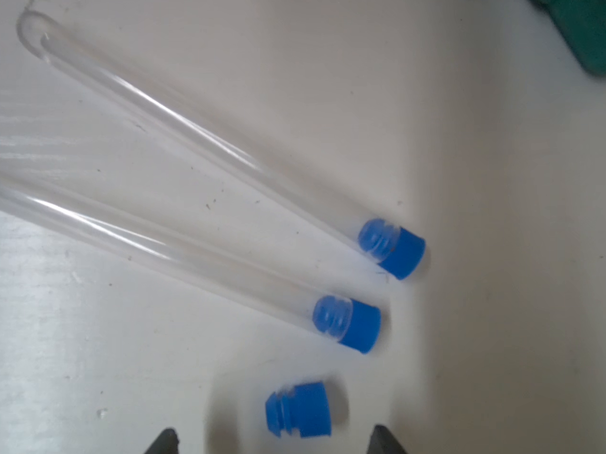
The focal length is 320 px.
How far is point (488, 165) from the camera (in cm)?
13.9
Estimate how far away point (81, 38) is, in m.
0.122
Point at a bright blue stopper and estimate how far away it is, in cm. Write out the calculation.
Pixel: (395, 247)
Opposite edges: (363, 226), (418, 264)
Apparent size = √((418 - 363)² + (264 - 226)²) = 67 px
True size ≈ 2.4 cm
Distance from the camera = focal length · true size / apparent size = 320 · 2.4 / 67 = 11.5 cm
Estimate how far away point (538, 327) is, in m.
0.136
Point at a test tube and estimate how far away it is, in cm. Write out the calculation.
Pixel: (153, 103)
Opposite edges: (17, 25), (418, 263)
Apparent size = √((418 - 17)² + (263 - 25)²) = 466 px
True size ≈ 17.1 cm
Distance from the camera = focal length · true size / apparent size = 320 · 17.1 / 466 = 11.7 cm
